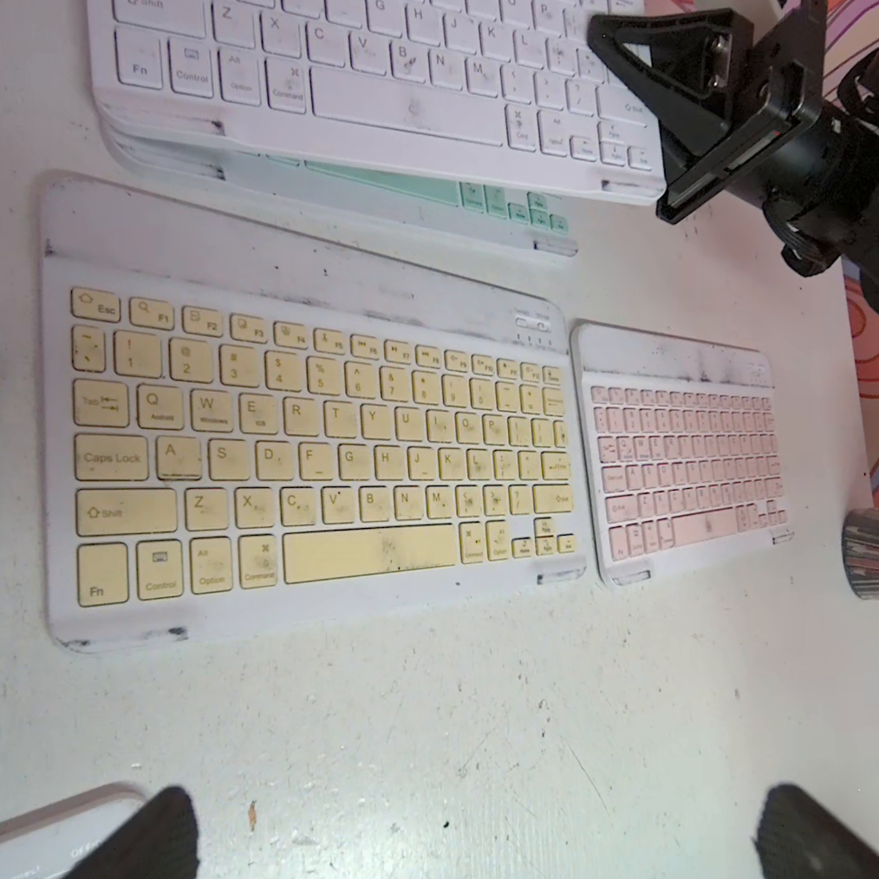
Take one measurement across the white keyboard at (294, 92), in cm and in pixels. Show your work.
True size ≈ 23.6 cm
Endpoints: (94, 92), (628, 92)
Size in the image = 628 − 94 = 534 px
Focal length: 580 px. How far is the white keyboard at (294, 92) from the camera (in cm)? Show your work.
Distance = focal length × true size / size in the image = 580 × 23.6 / 534 = 25.6 cm
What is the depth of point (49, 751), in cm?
17.9
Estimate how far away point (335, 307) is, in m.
0.25
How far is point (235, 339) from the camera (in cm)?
22.5
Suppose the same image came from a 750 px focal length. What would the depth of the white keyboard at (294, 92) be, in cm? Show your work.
Distance = focal length × true size / size in the image = 750 × 23.6 / 534 = 33.1 cm
